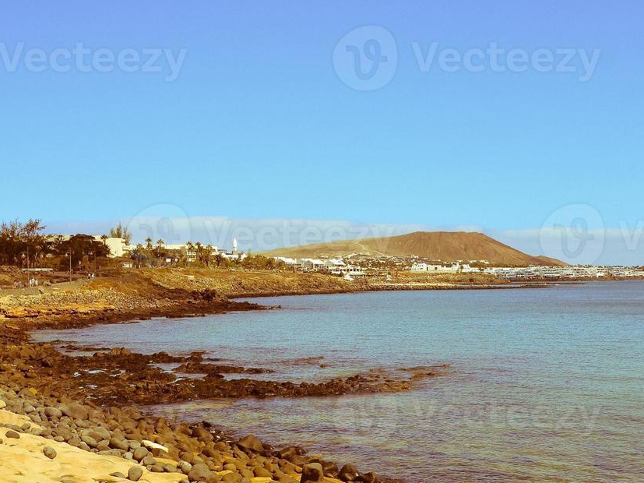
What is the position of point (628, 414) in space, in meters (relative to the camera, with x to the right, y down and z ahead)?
(8.59, 4.88, 19.36)

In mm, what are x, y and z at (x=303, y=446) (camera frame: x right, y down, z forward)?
(-418, 4900, 17381)

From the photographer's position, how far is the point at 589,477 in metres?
13.5

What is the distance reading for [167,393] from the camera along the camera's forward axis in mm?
25281

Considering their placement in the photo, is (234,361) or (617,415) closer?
(617,415)

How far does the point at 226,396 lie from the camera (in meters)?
25.1

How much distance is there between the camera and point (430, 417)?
20097mm

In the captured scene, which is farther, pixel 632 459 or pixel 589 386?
pixel 589 386

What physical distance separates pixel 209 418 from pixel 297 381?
7297 mm

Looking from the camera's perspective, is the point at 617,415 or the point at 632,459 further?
the point at 617,415

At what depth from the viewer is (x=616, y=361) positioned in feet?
107

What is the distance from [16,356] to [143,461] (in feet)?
73.1

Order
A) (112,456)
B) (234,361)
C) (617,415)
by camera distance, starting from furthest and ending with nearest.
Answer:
(234,361)
(617,415)
(112,456)

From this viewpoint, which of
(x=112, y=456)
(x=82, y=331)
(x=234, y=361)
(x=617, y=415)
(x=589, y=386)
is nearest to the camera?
(x=112, y=456)

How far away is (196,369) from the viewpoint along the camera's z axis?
31.3 meters

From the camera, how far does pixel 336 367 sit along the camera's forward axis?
106 feet

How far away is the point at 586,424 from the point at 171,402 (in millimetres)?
13125

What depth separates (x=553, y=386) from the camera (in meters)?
25.3

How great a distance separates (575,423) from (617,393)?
5.82 m

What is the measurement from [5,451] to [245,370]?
793 inches

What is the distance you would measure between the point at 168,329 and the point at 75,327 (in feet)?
21.8

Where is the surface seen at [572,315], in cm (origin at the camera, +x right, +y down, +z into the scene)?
(2678, 792, 7483)

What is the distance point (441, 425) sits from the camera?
1899 cm
